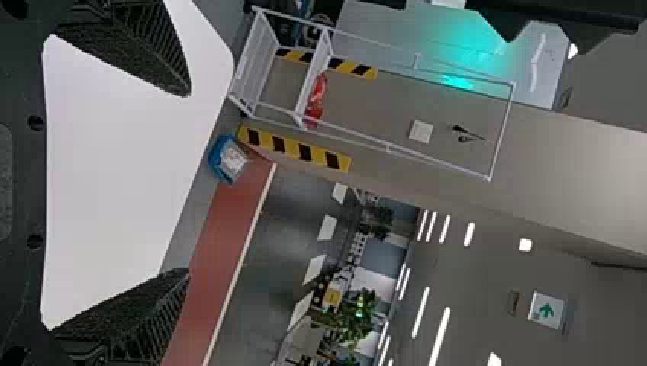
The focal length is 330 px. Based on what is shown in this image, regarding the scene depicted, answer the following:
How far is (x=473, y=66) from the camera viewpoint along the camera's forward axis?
226.4 centimetres

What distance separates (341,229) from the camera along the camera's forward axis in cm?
989.2

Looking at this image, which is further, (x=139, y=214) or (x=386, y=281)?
(x=386, y=281)

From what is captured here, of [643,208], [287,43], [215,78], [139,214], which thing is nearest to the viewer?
[139,214]

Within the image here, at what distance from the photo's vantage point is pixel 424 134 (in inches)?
80.67

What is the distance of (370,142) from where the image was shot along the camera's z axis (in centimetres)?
205.1

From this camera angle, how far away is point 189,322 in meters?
2.434

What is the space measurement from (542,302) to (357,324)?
6.842m

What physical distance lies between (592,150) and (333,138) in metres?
1.495

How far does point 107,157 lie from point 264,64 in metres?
1.969

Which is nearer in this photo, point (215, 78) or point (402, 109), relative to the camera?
point (215, 78)

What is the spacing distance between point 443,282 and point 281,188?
15.471ft

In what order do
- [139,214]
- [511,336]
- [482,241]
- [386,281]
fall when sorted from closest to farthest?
[139,214] < [511,336] < [482,241] < [386,281]

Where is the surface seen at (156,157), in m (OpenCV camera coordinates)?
(-0.216, -0.031, 0.424)

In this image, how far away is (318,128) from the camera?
210.2cm

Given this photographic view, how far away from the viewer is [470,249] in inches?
224.21

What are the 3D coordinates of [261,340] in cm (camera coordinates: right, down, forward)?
(-88.5, 227.9, 470.4)

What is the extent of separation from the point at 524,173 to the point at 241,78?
5.714 feet

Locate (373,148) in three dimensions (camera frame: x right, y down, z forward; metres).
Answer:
(0.293, -0.195, 1.961)

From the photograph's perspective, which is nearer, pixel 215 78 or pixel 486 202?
pixel 215 78

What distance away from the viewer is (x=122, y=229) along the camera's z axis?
40.5 cm

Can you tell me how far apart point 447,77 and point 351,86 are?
645 mm

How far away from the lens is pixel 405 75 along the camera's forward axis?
216.1 cm
